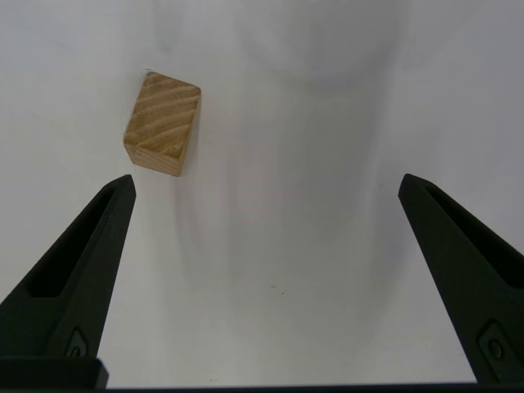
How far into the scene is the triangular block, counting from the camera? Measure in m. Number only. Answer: 0.155
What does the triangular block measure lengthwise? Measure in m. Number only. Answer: 0.045
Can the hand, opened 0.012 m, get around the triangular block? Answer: No.
